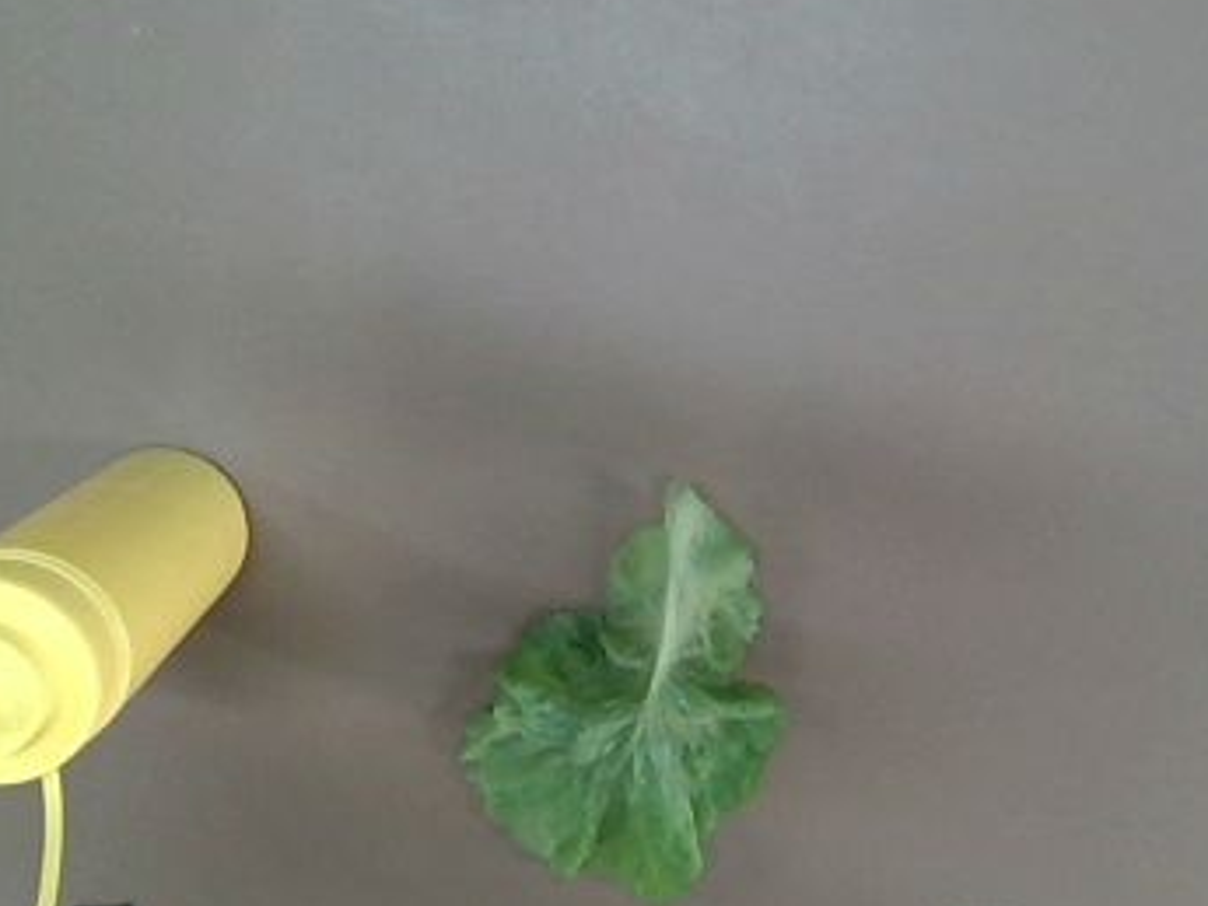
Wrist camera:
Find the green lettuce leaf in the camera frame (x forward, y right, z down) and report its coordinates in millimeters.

(527, -8, 110)

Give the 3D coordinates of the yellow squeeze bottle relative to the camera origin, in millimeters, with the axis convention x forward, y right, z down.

(365, -168, 53)

